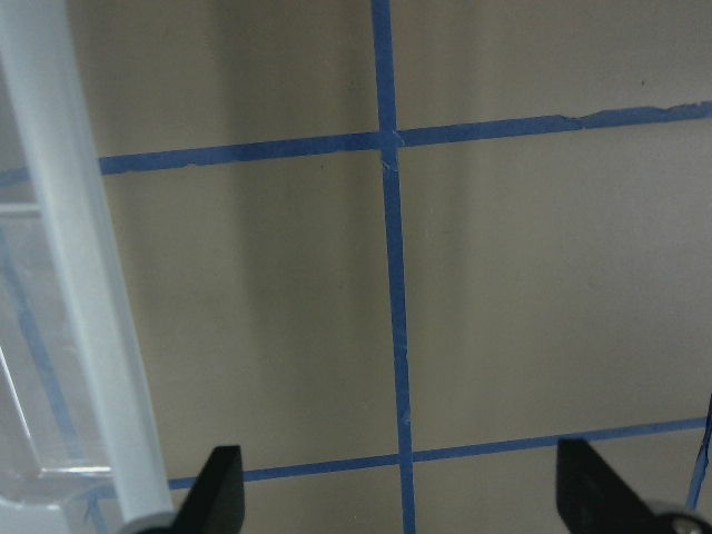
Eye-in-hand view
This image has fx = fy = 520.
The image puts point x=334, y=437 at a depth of 0.38 m.
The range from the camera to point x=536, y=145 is 0.31 m.
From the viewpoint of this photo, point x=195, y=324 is 0.34 m away.
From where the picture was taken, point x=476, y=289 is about 0.34 m away.
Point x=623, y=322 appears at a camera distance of 0.36 m.
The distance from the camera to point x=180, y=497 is 0.39 m.
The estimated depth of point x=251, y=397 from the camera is 0.36 m.
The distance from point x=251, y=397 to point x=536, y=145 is 0.25 m.
